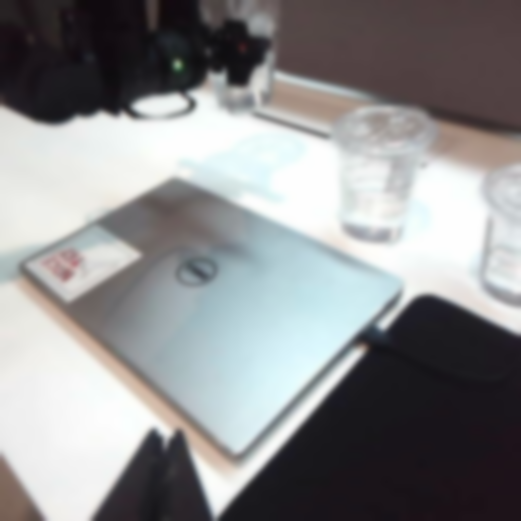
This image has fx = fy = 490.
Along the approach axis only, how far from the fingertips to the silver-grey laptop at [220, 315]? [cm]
29.2
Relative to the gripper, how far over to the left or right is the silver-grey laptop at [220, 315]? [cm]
0.8 to the right
